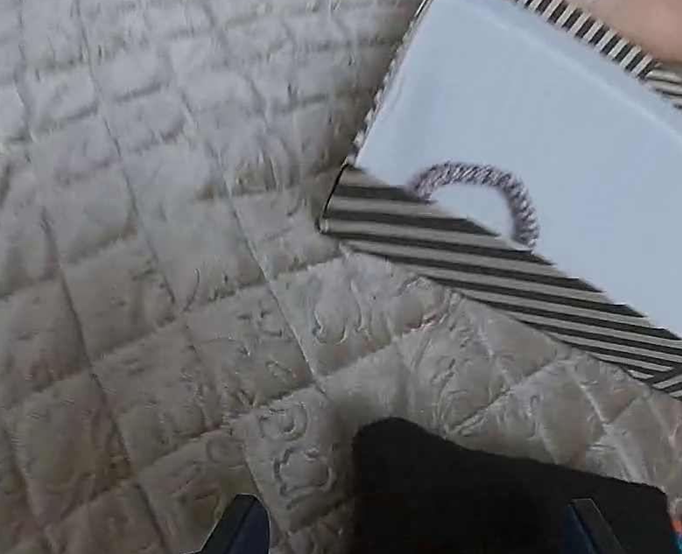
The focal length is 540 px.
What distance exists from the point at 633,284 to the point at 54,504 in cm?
24.6

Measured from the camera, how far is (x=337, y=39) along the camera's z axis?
0.255 meters

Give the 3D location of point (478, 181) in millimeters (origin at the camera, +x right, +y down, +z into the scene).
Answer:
(58, -42, 226)

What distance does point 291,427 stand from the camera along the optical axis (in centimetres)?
15.0

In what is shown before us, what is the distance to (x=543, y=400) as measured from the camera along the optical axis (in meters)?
0.180

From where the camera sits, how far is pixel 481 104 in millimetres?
255

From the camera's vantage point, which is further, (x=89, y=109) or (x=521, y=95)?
(x=521, y=95)

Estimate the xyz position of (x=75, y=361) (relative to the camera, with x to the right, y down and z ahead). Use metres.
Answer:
(-0.077, 0.021, 0.142)

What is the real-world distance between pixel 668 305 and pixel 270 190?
0.192 meters

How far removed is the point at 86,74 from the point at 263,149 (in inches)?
3.51

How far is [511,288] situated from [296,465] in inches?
3.69

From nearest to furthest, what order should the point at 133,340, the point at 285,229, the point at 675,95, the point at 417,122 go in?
the point at 133,340 < the point at 285,229 < the point at 417,122 < the point at 675,95

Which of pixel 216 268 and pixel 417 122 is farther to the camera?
pixel 417 122

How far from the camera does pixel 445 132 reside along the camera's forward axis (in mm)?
237

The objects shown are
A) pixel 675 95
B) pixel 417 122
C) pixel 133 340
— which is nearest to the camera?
pixel 133 340

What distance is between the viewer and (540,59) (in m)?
0.304

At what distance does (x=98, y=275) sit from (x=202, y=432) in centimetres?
6.1

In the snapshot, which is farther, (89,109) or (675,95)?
(675,95)

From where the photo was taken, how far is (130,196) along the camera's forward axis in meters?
0.177

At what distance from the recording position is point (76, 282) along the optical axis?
6.11 inches

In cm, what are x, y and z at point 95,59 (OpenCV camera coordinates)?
(-10.9, -10.0, 21.0)

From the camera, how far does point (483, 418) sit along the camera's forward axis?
16.9 centimetres

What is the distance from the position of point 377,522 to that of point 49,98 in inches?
7.92
